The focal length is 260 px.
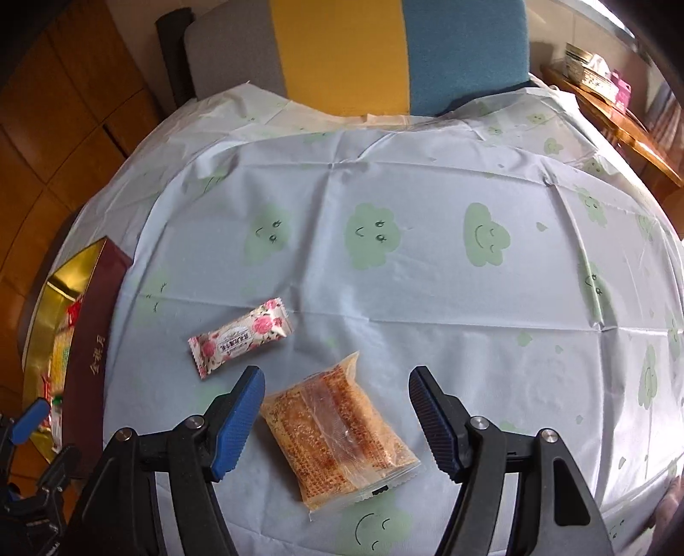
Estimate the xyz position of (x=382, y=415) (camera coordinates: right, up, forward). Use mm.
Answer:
(29, -72, 149)

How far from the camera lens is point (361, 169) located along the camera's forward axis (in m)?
0.243

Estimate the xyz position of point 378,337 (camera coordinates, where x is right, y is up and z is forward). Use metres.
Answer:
(0.028, -0.026, 0.173)

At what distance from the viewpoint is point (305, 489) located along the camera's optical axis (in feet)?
0.401

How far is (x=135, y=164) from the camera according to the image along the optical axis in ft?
1.297

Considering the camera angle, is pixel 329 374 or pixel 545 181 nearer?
pixel 329 374

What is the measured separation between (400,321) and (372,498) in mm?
119

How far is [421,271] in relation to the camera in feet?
0.618

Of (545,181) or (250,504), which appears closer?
(250,504)

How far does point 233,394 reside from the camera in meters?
0.090

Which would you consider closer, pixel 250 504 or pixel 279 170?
pixel 250 504

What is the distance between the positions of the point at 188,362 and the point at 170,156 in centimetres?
42.6

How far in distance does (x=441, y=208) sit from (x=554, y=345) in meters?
0.149

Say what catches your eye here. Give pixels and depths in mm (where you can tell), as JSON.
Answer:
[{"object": "clear-wrapped brown cake", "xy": [337, 432]}, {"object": "pink floral bar", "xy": [241, 336], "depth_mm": 173}]

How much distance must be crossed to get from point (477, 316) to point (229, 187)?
0.273 m

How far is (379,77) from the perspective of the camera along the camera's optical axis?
0.541m

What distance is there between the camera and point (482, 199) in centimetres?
20.7

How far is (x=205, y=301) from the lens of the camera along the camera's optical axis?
20.5cm
